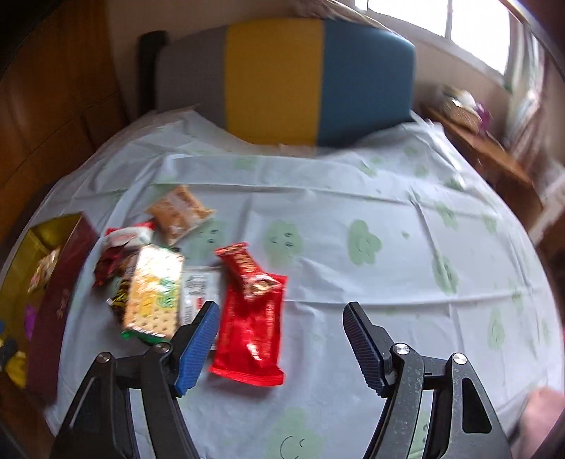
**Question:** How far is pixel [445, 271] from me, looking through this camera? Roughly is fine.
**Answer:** 22 cm

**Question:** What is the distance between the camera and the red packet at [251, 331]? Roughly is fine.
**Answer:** 18 cm

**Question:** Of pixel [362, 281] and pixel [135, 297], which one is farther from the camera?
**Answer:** Pixel [362, 281]

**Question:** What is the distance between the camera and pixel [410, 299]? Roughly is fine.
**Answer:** 21 cm

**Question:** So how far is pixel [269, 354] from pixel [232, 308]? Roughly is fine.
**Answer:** 5 cm

